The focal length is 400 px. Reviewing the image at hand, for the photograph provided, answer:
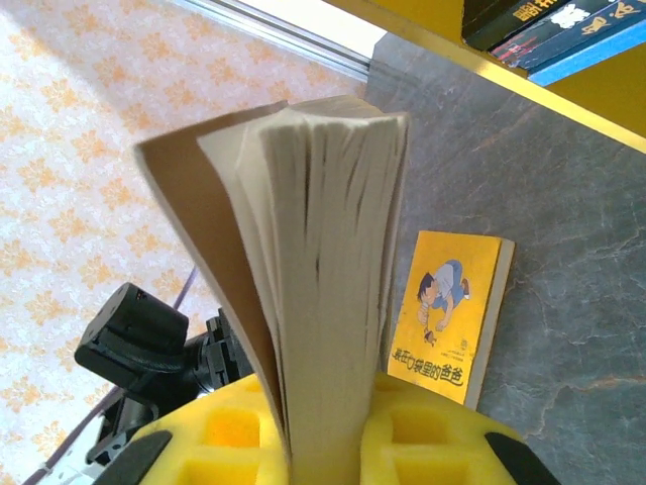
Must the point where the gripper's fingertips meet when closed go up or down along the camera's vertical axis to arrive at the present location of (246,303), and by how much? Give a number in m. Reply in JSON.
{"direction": "up", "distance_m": 0.025}

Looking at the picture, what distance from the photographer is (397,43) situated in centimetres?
70.6

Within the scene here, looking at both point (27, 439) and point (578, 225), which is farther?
point (27, 439)

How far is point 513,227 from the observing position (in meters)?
0.370

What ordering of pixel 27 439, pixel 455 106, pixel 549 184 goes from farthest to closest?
pixel 27 439, pixel 455 106, pixel 549 184

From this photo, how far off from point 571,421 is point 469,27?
27.4 cm

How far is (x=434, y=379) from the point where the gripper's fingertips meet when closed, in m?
0.346

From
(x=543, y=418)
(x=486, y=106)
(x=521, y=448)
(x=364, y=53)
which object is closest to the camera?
(x=521, y=448)

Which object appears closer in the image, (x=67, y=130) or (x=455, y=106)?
(x=455, y=106)

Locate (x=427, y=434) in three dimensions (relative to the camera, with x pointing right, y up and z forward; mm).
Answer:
(17, -34, 68)

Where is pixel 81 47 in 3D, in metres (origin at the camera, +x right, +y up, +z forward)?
(-0.431, 0.335, 0.685)

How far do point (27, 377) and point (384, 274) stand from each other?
2.622ft

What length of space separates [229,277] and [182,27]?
842 millimetres

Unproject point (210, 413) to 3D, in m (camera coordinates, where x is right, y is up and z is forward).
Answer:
(-0.020, -0.031, 0.069)

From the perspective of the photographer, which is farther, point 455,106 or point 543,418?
point 455,106

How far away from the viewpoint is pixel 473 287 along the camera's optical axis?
0.378m

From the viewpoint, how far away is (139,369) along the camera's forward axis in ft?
1.006

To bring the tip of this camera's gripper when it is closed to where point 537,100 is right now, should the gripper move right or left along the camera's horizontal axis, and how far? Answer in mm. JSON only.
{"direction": "right", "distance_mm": 115}

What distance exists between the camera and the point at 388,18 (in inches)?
6.90

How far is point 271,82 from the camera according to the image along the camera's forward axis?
0.809m

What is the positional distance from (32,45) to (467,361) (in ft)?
2.688

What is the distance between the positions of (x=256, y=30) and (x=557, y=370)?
2.560 ft

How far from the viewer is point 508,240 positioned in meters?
0.360

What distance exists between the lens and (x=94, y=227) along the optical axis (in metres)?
0.684

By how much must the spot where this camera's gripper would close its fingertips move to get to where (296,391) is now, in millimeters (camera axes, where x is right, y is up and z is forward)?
(-5, 11, -32)

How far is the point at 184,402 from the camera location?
0.333 metres

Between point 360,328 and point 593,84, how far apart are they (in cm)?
23.1
